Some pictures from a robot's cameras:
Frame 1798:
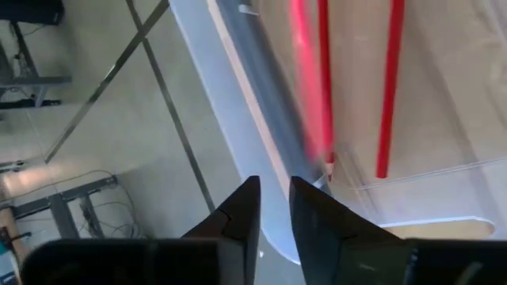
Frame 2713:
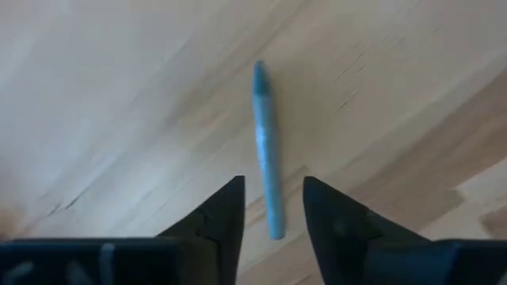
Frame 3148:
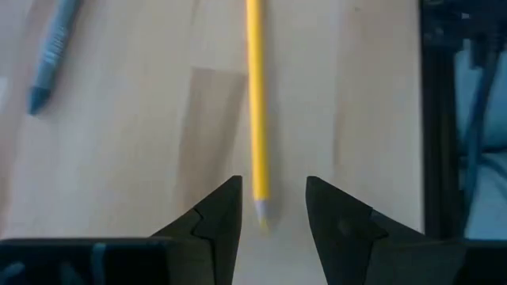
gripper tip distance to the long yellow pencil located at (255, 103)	5.3 cm
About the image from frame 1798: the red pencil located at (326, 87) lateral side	right
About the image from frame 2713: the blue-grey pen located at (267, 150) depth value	12.6 cm
